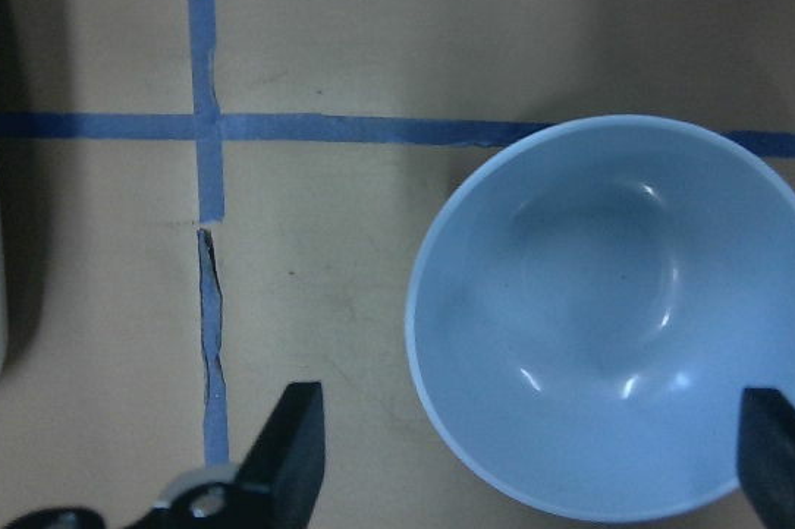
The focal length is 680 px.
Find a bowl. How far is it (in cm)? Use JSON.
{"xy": [624, 271], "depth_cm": 25.8}
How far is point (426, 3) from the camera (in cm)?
24.6
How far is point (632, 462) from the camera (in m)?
0.239
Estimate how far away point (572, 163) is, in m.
0.230
